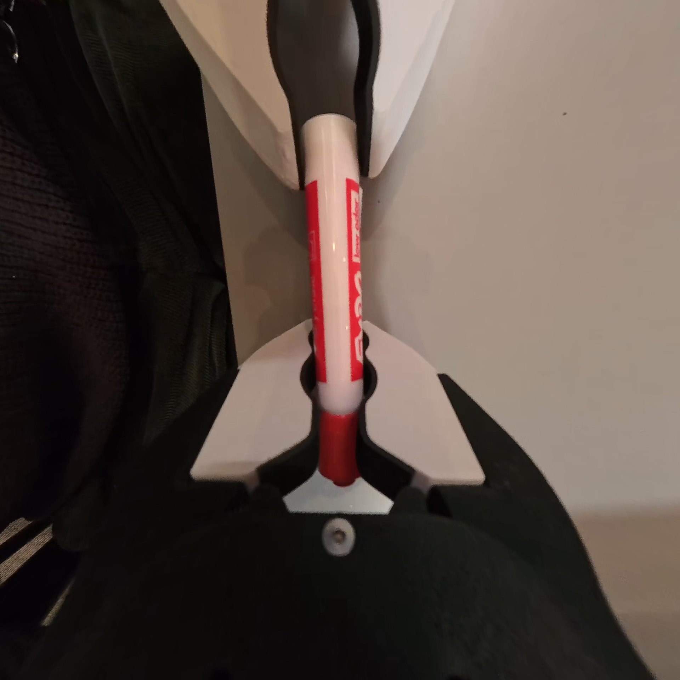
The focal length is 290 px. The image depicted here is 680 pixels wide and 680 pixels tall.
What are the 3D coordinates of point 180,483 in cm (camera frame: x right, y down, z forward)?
(-3.5, 3.1, 6.2)

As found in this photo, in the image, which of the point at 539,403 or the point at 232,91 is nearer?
the point at 232,91

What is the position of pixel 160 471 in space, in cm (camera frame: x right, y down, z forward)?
(-4.1, 3.0, 6.4)

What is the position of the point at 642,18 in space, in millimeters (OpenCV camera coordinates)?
(130, -138, 123)

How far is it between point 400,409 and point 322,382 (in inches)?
1.11

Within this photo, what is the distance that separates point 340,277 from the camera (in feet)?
0.30

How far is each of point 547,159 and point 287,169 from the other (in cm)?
12.8

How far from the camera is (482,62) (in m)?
0.13

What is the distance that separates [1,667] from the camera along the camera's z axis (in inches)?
5.50

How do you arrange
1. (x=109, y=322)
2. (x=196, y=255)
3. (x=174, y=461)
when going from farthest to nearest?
(x=196, y=255), (x=109, y=322), (x=174, y=461)

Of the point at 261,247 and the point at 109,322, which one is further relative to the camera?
the point at 109,322

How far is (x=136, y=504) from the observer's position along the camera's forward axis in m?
0.06

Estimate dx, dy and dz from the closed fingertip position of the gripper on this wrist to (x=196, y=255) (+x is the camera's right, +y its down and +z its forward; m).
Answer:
(-0.116, -0.062, 0.085)

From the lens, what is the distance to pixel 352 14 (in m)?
0.13

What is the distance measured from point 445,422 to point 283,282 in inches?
4.33

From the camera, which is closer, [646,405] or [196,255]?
[646,405]

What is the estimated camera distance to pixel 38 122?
0.17 metres

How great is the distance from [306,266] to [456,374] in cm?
10.1

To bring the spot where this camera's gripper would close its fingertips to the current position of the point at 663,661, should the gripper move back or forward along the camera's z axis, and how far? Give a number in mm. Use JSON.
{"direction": "forward", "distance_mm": 34}

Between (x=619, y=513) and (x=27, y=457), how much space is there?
34.8 centimetres

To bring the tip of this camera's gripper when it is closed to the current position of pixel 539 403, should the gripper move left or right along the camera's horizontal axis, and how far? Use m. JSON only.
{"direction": "right", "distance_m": 0.110}

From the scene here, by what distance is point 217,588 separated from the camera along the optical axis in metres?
0.04

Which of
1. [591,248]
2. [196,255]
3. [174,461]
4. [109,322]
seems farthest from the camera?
[196,255]

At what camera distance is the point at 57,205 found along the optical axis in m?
0.14

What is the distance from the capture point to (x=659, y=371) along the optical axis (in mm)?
149

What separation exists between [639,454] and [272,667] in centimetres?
21.2

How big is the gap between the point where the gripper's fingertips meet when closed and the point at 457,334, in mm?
64
